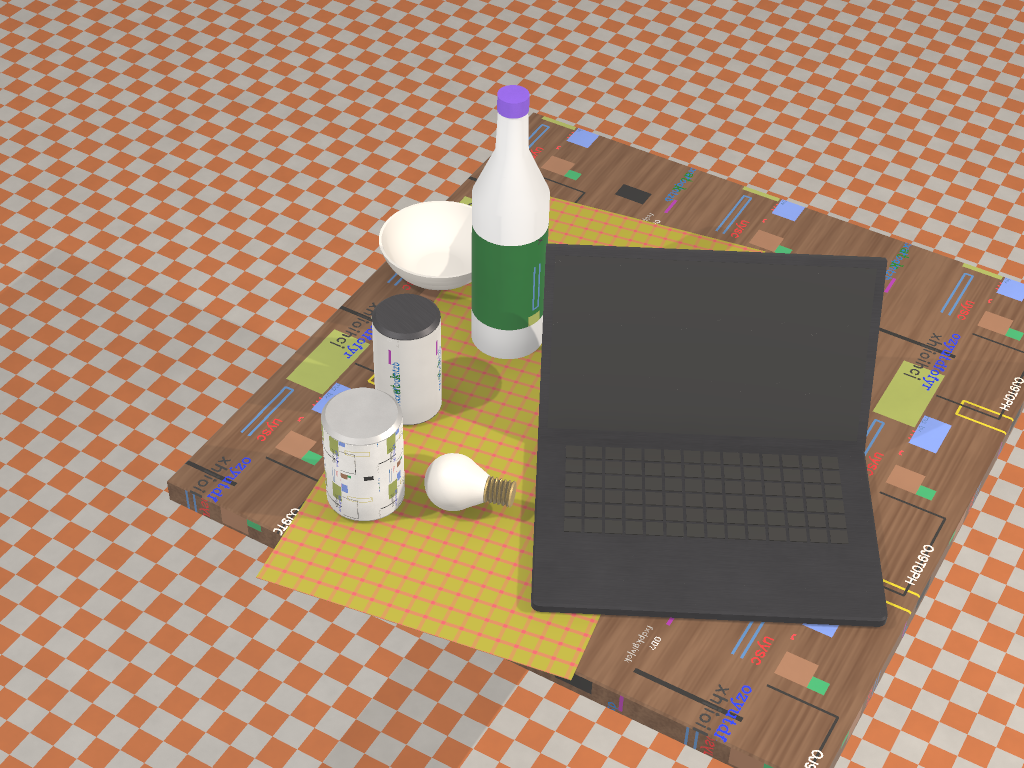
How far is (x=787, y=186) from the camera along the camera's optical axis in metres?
3.078

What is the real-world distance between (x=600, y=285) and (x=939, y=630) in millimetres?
953

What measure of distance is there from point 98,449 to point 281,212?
23.59 inches

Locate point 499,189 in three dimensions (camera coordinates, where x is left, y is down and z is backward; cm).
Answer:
(1.2, -18.6, -170.1)

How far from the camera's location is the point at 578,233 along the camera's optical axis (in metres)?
1.988

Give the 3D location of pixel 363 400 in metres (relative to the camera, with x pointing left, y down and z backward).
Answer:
(0.136, 0.015, -1.631)

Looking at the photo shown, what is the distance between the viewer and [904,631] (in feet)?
5.294

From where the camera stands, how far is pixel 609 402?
1.724 meters

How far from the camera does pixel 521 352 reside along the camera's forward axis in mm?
1834

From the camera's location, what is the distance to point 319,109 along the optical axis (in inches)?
126.60

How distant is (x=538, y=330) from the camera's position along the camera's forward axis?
183.2 centimetres

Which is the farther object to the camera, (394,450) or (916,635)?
(916,635)

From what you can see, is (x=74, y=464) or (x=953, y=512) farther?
(x=74, y=464)

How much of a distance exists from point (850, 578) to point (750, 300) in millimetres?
276

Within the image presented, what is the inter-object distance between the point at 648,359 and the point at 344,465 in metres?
0.312

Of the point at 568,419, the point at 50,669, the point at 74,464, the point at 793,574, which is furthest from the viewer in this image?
the point at 74,464

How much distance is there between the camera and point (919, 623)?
2.388 m
